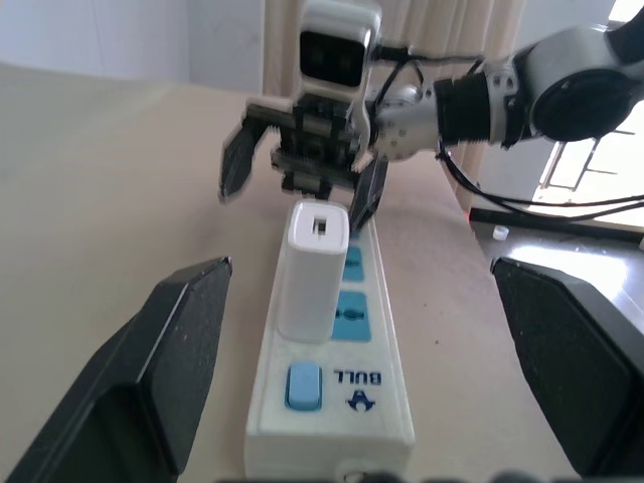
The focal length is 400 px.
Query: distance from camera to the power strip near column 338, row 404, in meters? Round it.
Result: around 0.14 metres
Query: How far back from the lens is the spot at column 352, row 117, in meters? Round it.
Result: around 0.26 metres
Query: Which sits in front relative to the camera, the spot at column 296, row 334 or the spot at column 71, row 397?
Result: the spot at column 71, row 397
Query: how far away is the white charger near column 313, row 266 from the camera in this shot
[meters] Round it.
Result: around 0.15 metres
